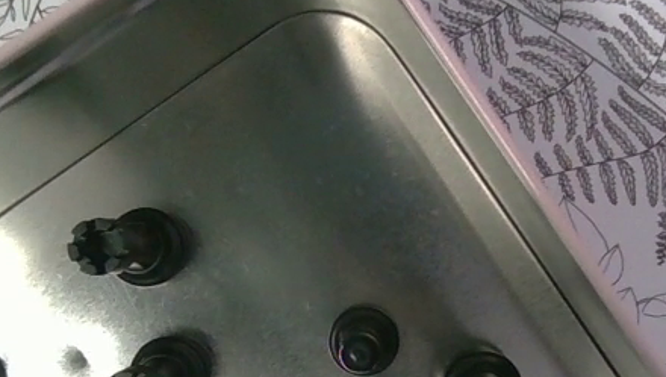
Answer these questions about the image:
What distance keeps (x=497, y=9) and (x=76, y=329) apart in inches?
4.86

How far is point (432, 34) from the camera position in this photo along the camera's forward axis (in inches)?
3.95

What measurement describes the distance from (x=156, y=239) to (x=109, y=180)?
23mm

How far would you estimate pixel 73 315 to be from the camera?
155 mm

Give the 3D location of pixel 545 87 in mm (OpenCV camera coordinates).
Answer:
(51, -24, 154)

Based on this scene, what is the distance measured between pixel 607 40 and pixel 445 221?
5.9 centimetres

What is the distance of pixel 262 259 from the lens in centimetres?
15.3

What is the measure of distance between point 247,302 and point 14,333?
5.3 centimetres

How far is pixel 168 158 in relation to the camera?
0.16 metres

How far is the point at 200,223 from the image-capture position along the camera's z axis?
0.507 ft

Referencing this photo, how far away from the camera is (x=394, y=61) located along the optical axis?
0.15 m

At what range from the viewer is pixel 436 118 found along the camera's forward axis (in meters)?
0.15

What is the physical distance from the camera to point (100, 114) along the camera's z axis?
0.15m

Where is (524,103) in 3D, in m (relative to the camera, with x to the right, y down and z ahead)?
(0.046, -0.020, 0.155)

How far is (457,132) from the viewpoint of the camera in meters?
0.15

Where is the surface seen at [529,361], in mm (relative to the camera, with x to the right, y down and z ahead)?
(46, 40, 145)

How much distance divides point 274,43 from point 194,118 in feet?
0.08
